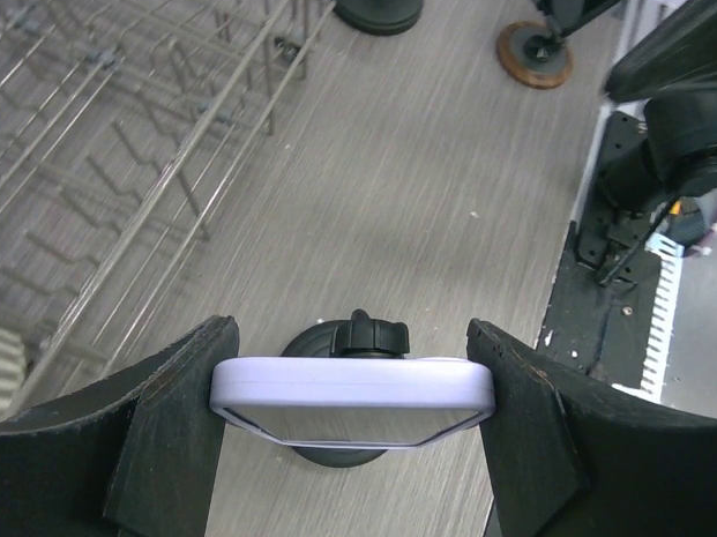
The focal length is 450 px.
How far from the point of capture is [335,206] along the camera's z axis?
42.4cm

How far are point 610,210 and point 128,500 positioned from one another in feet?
1.638

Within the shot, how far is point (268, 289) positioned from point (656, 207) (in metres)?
0.384

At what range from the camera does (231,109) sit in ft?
1.436

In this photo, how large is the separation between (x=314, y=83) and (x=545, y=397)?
44.1cm

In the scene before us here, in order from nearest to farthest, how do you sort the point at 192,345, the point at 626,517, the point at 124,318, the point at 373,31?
the point at 626,517 < the point at 192,345 < the point at 124,318 < the point at 373,31

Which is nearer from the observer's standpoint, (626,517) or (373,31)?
(626,517)

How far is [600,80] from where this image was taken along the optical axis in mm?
535

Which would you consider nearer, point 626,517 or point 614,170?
point 626,517

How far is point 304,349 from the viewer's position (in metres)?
0.360

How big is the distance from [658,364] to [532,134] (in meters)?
0.265

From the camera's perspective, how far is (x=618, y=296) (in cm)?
44.0

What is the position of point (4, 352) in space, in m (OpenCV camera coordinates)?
(-0.199, 0.047, 0.253)

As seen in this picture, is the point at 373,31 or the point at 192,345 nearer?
the point at 192,345

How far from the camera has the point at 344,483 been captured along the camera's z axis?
0.351 metres

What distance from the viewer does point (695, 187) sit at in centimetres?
37.4

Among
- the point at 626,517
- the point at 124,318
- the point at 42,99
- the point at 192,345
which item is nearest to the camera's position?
the point at 626,517

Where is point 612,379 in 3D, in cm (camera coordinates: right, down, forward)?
(23.4, 10.2, 41.1)

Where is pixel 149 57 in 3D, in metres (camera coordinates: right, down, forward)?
(-0.198, -0.200, 0.429)

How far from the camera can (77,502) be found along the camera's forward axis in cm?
6.2

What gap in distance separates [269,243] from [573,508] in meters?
0.352

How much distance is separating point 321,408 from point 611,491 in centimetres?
6.2

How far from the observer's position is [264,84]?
452mm
